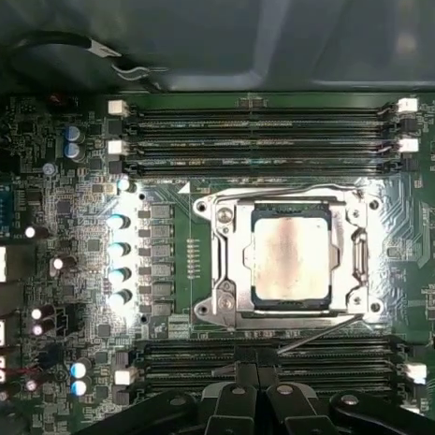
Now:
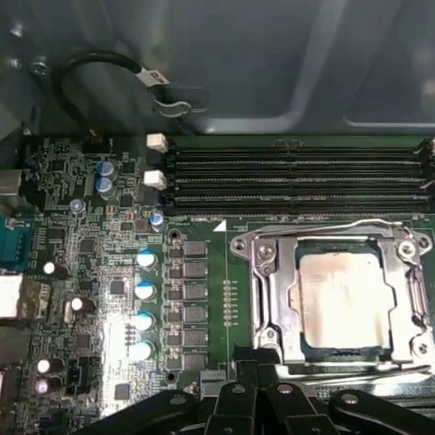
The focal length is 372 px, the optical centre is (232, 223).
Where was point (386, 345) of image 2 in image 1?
[326, 297]
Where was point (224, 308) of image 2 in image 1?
[187, 263]
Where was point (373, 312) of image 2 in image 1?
[318, 270]
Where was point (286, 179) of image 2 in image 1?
[248, 141]
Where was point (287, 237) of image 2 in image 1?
[245, 201]
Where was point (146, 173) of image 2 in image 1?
[109, 143]
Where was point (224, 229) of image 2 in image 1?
[187, 191]
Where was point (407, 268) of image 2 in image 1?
[354, 230]
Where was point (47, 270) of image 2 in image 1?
[28, 235]
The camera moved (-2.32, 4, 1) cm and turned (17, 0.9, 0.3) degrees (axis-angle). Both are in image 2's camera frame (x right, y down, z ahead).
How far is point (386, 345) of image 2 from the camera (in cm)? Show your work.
Match in image 1: (326, 297)
Lens distortion: small
With the camera's turn undone = (326, 297) rotated by (-17, -0.9, -0.3) degrees = (331, 422)
Disparity in y = 422 - 345 = 77 px
Pixels from centre = 422 - 223 = 199 px
Depth = (focal length * move down - pixels from centre * move ahead) / disparity = (372 * 4 - 199 * 1) / 77 = (1488 - 199) / 77 = 1289 / 77 = 16.7 cm
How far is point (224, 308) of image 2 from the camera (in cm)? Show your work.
Match in image 1: (187, 263)
Lens distortion: small
With the camera's turn undone = (187, 263) rotated by (-17, -0.9, -0.3) degrees = (178, 382)
Disparity in y = 382 - 308 = 74 px
Pixels from centre = 382 - 223 = 159 px
Depth = (focal length * move down - pixels from centre * move ahead) / disparity = (372 * 4 - 159 * 1) / 74 = (1488 - 159) / 74 = 1329 / 74 = 18.0 cm
